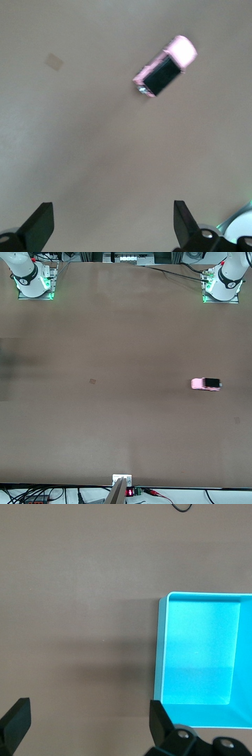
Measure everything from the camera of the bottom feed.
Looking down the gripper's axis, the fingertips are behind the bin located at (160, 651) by 33.7 cm.
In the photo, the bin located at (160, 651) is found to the right of the gripper.
